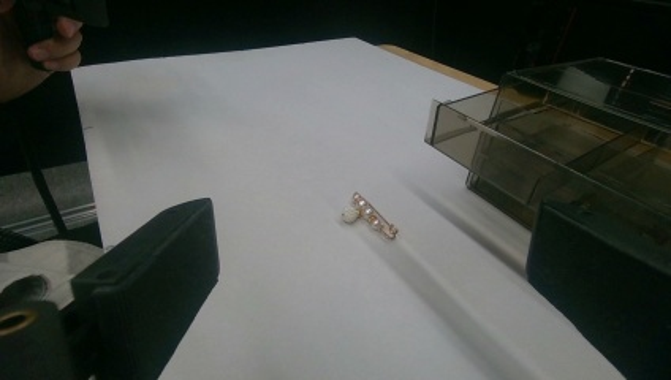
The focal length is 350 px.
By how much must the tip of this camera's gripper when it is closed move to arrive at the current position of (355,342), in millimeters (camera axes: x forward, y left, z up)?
(74, -2, -76)

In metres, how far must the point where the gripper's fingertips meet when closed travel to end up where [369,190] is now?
0.19

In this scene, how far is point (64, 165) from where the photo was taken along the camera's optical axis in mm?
1531

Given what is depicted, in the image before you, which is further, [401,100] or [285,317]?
[401,100]

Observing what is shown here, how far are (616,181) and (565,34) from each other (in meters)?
1.56

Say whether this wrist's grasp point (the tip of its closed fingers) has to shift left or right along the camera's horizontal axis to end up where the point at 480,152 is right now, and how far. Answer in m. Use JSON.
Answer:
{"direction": "right", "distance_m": 0.076}

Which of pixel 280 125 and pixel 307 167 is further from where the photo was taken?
pixel 280 125

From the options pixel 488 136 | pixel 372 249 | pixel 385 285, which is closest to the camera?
pixel 488 136

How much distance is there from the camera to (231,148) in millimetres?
341

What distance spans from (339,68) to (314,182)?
0.32 metres

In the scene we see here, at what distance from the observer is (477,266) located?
233mm

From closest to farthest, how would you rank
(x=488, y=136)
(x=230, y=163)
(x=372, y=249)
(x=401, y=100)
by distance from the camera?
(x=488, y=136) < (x=372, y=249) < (x=230, y=163) < (x=401, y=100)

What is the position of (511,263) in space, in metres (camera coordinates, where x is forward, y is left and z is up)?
(0.237, -0.123, -0.051)

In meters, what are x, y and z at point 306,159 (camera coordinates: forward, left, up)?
(0.332, 0.028, 0.029)

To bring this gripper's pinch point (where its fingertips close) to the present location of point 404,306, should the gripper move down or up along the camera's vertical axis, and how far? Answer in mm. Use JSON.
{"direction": "down", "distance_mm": 63}

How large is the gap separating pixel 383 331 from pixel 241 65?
482mm

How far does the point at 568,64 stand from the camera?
0.901 ft

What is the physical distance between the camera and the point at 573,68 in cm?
27.5

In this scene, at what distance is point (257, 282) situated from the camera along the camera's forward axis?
0.702 ft

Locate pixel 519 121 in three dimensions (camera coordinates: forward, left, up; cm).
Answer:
(24.4, -13.2, 4.9)

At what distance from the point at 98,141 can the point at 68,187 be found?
139.1cm

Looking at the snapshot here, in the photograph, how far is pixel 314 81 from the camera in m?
0.50

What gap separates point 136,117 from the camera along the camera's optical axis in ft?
1.25

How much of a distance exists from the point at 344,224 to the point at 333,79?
12.52 inches

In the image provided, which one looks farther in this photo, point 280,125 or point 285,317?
point 280,125

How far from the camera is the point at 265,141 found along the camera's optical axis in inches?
13.96

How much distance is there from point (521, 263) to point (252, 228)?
0.628 ft
